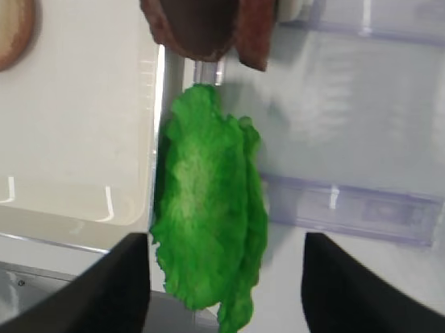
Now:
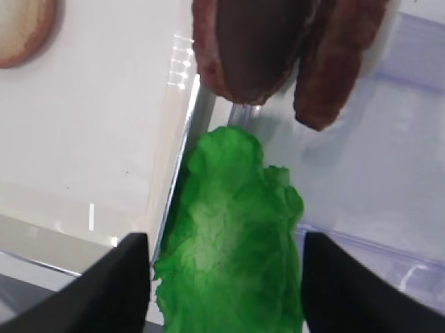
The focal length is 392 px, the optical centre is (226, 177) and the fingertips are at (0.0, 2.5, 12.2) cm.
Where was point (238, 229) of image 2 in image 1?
[209, 168]
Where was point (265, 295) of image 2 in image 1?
[233, 211]
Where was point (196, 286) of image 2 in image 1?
[185, 234]
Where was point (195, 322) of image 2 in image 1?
[188, 264]
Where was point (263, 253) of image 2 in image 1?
[228, 179]
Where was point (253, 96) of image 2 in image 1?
[206, 53]
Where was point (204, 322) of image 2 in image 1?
[195, 260]
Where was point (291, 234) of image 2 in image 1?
[249, 157]
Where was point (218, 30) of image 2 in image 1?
out of view
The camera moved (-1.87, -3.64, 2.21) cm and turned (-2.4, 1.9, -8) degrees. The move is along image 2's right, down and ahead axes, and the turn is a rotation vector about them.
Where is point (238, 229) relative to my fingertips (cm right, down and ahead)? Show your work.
In image 1: (209, 168)
Lens distortion: small
With the camera's turn undone = (209, 168) rotated by (2.4, -1.9, 8) degrees = (199, 148)
Parallax in y = 148 − 229 = -81 px
Pixels from centre = 148 − 177 = -29 px
Depth = (focal length × move down − pixels from centre × move ahead) / parallax = (392 × (-3.64) − (-29) × 2.21) / (-81) = (-1426.88 − (-64.09)) / (-81) = -1362.79 / (-81) = 16.8 cm
Right of the camera = (x − centre x) × depth / focal length = (238 − 226) × 16.8 / 392 = 0.5 cm
Down from the camera = (y − centre y) × depth / focal length = (229 − 177) × 16.8 / 392 = 2.2 cm
Offset = (right, down, depth) − fingertips = (0.5, 2.2, 16.8) − (0.0, 2.5, 12.2) = (0.5, -0.3, 4.6) cm
Between the fingers? no
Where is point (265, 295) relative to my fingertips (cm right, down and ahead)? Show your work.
In image 1: (233, 211)
Lens distortion: small
With the camera's turn undone = (233, 211) rotated by (2.4, -1.9, 8) degrees = (216, 194)
Parallax in y = 194 − 295 = -101 px
Pixels from centre = 194 − 177 = 17 px
Depth = (focal length × move down − pixels from centre × move ahead) / parallax = (392 × (-3.64) − 17 × 2.21) / (-101) = (-1426.88 − 37.57) / (-101) = -1464.45 / (-101) = 14.5 cm
Right of the camera = (x − centre x) × depth / focal length = (265 − 226) × 14.5 / 392 = 1.4 cm
Down from the camera = (y − centre y) × depth / focal length = (295 − 177) × 14.5 / 392 = 4.4 cm
Offset = (right, down, depth) − fingertips = (1.4, 4.4, 14.5) − (0.0, 2.5, 12.2) = (1.4, 1.9, 2.3) cm
Between the fingers? no
